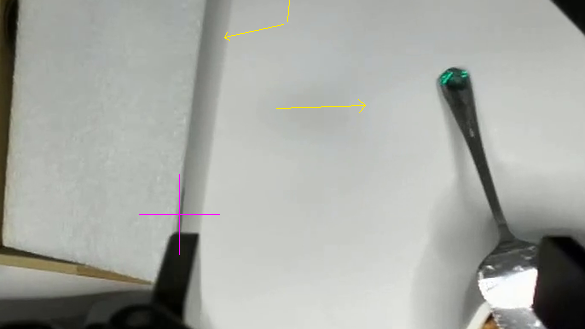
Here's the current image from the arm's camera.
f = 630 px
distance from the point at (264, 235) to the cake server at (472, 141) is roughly 157 millimetres
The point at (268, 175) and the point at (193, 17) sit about 126 millimetres from each other.
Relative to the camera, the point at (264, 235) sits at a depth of 453 millimetres.
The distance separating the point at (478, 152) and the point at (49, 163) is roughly 280 millimetres.
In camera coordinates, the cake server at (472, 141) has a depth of 425 millimetres.
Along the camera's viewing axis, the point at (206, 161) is 444 millimetres out.
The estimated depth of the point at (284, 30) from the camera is 427 millimetres.
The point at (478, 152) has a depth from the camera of 426 millimetres.
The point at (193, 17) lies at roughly 374 millimetres from the camera.
